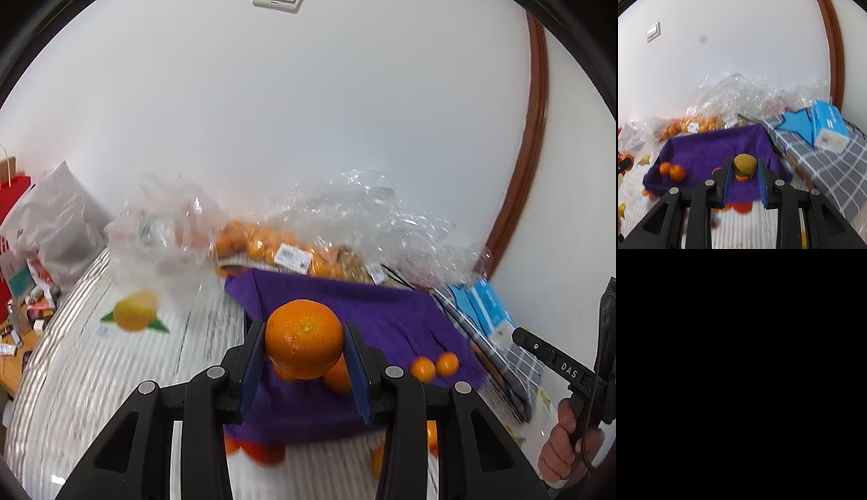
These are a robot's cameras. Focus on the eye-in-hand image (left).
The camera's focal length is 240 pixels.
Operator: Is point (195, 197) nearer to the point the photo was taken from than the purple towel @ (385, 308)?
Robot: yes
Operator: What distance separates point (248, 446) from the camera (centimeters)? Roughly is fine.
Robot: 15 cm
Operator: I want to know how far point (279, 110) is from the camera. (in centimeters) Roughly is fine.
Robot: 36 cm
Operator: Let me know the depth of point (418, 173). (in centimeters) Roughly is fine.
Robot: 46 cm
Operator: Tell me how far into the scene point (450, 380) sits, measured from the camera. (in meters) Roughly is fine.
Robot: 0.26 m
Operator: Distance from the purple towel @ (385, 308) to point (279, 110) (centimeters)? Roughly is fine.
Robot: 40 cm
